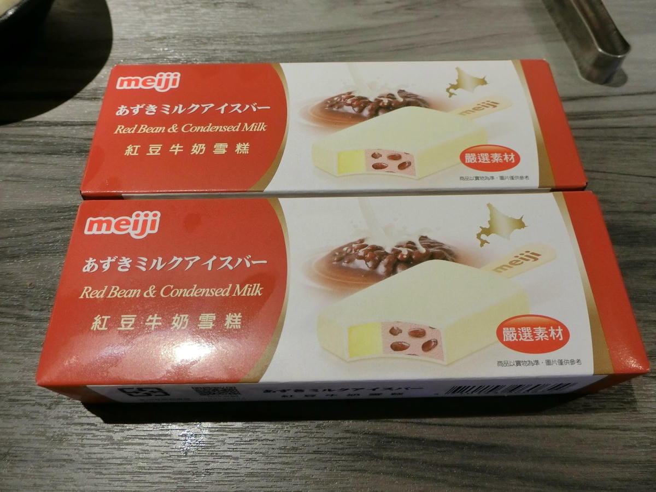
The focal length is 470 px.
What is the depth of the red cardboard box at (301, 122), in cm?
16.9
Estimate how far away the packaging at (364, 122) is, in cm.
16.9
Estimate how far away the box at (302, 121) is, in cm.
16.9
